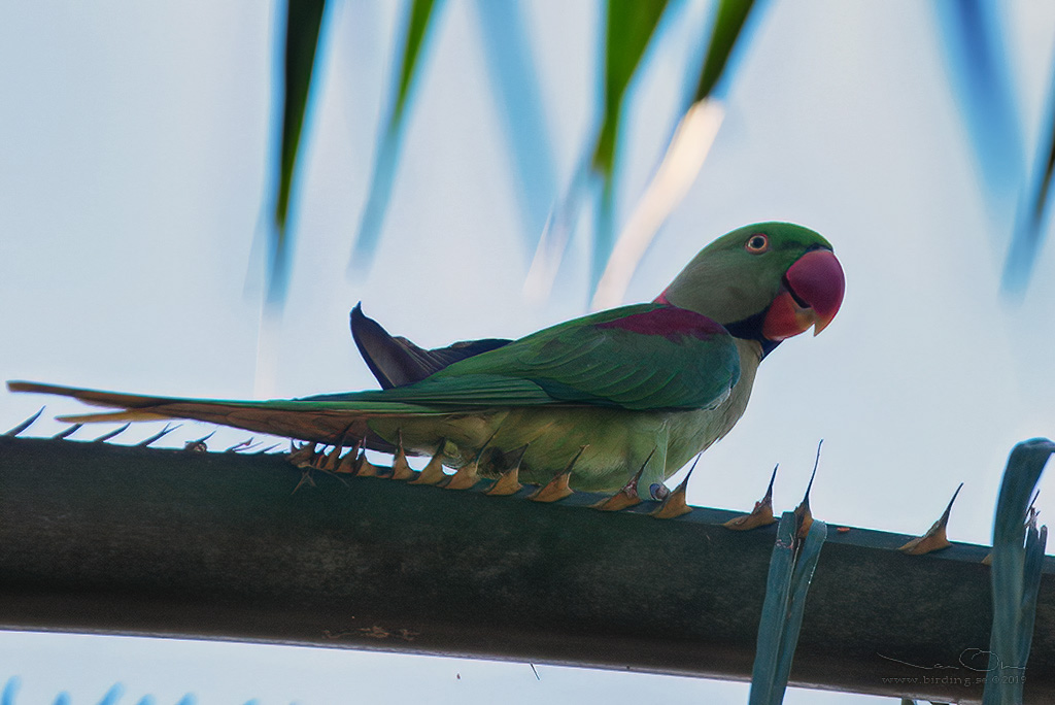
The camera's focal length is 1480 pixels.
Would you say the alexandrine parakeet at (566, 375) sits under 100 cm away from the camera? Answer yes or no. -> yes
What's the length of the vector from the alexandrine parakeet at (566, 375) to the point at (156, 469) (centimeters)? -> approx. 29.4 cm
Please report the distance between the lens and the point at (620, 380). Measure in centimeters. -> approx. 73.1 cm
